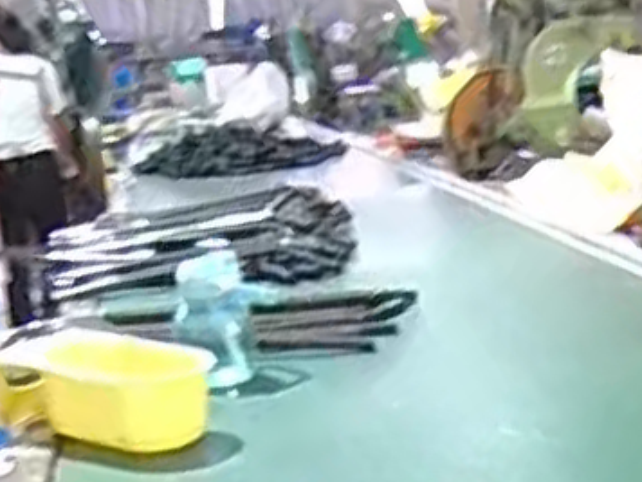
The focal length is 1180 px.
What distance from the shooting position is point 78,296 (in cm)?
245.6

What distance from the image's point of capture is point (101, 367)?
4.737 feet

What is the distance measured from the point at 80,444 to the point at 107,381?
88 mm

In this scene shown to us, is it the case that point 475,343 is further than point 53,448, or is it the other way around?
point 475,343

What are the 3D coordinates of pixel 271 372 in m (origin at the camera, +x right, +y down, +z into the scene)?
(-0.071, 0.190, 1.729)

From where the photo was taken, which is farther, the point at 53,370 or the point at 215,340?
the point at 215,340

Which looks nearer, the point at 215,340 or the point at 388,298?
the point at 215,340

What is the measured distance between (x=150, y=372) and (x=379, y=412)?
301 mm

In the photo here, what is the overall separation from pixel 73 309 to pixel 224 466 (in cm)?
106.0

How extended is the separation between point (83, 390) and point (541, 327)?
62.1cm

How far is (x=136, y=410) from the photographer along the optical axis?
147.2 centimetres

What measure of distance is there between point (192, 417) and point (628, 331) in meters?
0.61

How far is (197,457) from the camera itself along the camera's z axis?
1.38 meters

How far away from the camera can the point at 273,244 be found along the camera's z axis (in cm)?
249.8

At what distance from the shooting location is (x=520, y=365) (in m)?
1.55

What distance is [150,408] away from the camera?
1471mm

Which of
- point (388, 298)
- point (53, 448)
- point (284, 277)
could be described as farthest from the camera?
point (284, 277)

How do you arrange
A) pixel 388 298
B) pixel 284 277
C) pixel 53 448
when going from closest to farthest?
pixel 53 448 < pixel 388 298 < pixel 284 277

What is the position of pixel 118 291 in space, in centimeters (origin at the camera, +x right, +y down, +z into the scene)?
(-41.0, 10.1, 242.1)

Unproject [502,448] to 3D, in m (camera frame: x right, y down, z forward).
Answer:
(0.204, 0.233, 1.340)

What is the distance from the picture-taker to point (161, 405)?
146.8 centimetres

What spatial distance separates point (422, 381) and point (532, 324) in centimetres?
18.6

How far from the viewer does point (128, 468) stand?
1372mm
